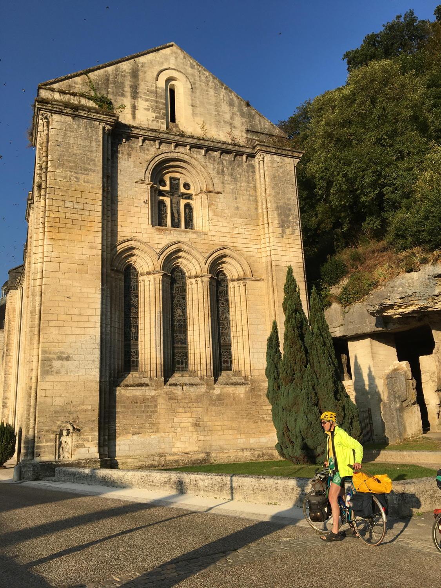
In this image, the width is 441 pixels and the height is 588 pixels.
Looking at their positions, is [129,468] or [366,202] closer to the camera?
[129,468]

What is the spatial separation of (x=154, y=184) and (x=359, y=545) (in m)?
16.0

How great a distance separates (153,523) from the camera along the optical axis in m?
7.34

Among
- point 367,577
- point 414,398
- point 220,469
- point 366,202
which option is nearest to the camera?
point 367,577

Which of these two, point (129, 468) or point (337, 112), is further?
point (337, 112)

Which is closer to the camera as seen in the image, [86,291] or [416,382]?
[86,291]

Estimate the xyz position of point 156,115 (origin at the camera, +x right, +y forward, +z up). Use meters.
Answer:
(-2.55, 20.23, 7.15)

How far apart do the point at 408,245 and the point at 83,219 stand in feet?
39.5

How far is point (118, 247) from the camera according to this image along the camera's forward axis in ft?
59.5

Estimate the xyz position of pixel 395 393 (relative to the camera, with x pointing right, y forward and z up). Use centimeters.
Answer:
(601, 1734, -343)

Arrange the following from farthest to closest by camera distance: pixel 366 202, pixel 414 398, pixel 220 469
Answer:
pixel 366 202 → pixel 414 398 → pixel 220 469

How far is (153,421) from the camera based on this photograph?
16.8m

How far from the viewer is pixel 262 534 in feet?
21.1

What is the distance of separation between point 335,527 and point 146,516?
3.26 m

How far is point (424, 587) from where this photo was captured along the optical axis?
446cm

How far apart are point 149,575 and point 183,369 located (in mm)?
13449

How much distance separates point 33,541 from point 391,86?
2401 centimetres

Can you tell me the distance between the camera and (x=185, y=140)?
66.5 feet

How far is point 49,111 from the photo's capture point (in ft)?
57.8

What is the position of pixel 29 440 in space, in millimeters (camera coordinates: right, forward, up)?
(-5680, 14977, -4347)

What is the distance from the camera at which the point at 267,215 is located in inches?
802

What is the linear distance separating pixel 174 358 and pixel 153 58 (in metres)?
12.2

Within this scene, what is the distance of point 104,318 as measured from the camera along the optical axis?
16.9 meters
